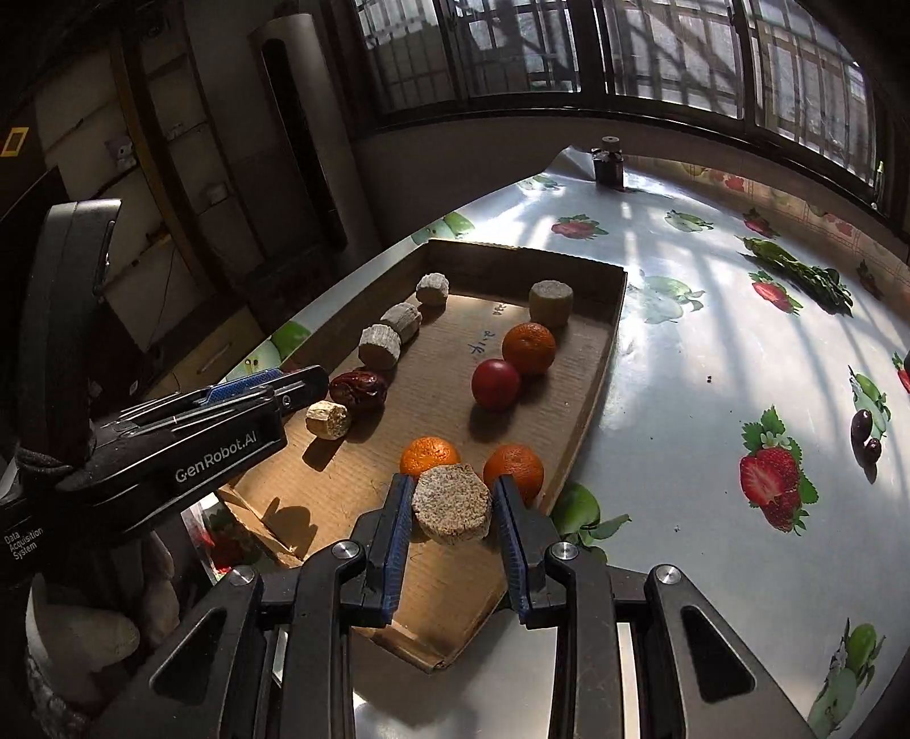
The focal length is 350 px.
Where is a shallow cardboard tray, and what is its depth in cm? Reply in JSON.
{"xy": [305, 496], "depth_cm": 20.2}
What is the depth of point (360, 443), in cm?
22.2
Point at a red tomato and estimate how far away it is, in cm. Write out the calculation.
Pixel: (497, 381)
Edge pixels: (496, 359), (496, 411)
Apparent span = 411 - 359 = 52 px
Actual span ≈ 3.1 cm
Distance from the camera = focal length × actual span / apparent span = 350 × 3.1 / 52 = 20.9 cm
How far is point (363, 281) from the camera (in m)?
0.34
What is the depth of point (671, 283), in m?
0.29
